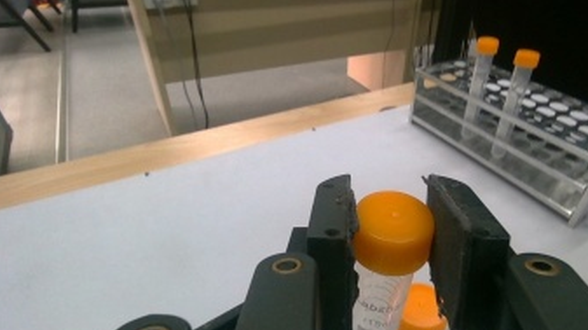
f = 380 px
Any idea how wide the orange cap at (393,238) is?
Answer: Approx. 18 millimetres.
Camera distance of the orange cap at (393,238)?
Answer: Approx. 94 millimetres.
